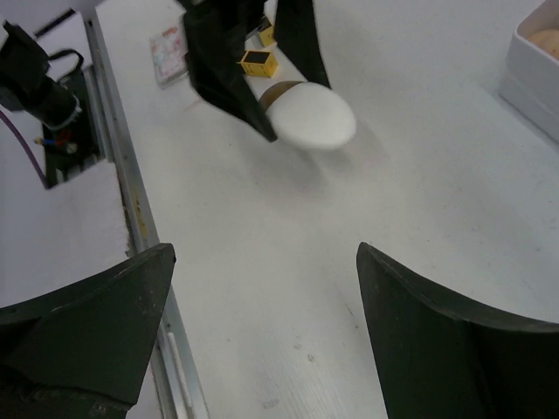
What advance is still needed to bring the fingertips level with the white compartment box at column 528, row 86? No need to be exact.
19 cm.
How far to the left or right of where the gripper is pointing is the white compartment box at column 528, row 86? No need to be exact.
Right by 22 cm.
